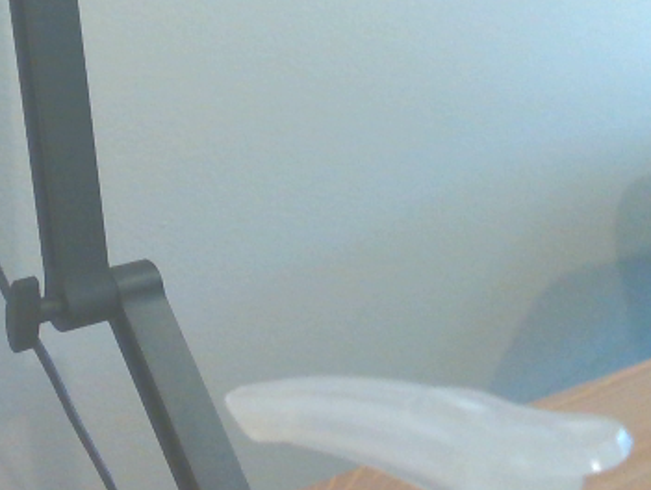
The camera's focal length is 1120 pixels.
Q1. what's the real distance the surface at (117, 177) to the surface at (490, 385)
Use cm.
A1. 43.5 cm

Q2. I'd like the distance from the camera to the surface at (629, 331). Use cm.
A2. 103.8 cm

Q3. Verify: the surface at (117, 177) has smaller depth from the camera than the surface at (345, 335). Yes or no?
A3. yes

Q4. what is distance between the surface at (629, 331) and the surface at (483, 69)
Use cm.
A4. 37.3 cm

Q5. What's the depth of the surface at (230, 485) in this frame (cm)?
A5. 45.5 cm

